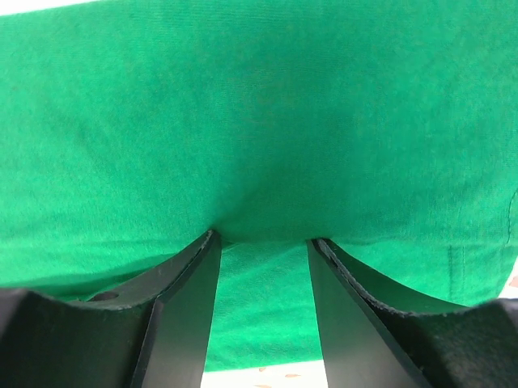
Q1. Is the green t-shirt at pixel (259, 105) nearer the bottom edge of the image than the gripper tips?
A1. No.

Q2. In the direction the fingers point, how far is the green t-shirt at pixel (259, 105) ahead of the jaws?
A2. 1.5 cm.

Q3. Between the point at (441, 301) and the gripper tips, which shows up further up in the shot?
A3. The gripper tips.

